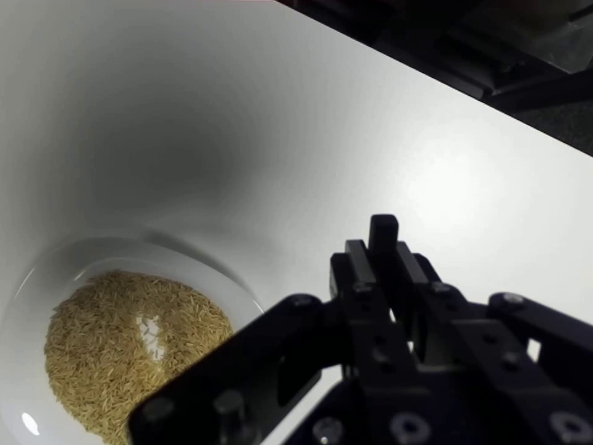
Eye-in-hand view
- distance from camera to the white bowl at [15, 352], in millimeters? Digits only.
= 338
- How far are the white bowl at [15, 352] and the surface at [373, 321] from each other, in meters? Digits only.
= 0.346
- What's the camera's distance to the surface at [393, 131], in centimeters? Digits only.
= 34.3
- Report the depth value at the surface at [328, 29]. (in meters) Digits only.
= 0.330
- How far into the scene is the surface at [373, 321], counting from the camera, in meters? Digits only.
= 0.104
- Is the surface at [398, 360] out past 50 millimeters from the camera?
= Yes.
